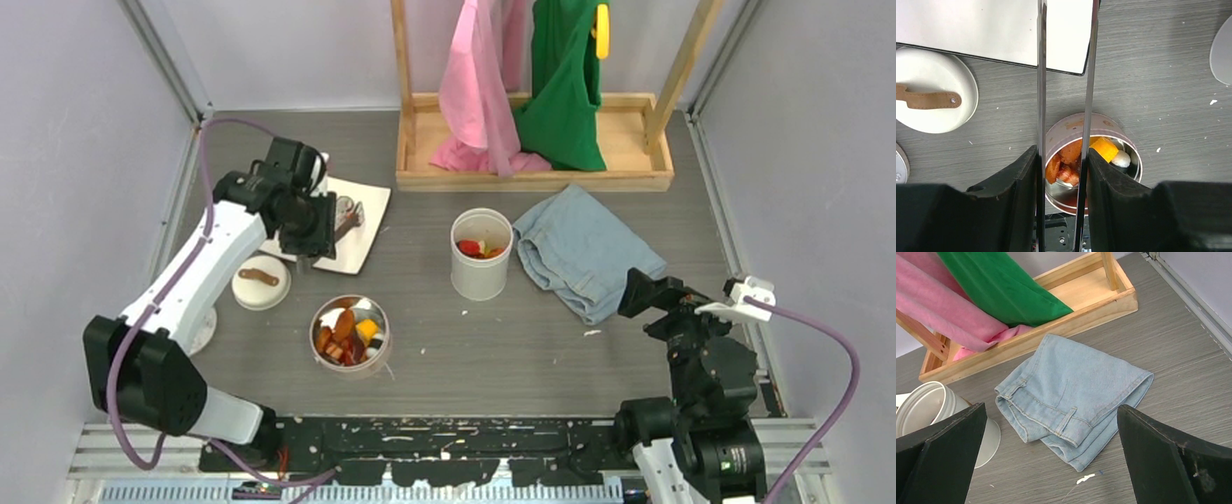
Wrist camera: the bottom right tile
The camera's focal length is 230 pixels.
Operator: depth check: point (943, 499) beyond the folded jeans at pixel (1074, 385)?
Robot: no
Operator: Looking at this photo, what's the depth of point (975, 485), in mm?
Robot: 402 mm, roughly.
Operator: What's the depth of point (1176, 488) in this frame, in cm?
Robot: Close to 7.9 cm.
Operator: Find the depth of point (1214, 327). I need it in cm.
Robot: Estimated at 42.1 cm.
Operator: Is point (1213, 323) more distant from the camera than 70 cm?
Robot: no
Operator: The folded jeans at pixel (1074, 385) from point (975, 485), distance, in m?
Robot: About 0.259 m apart.
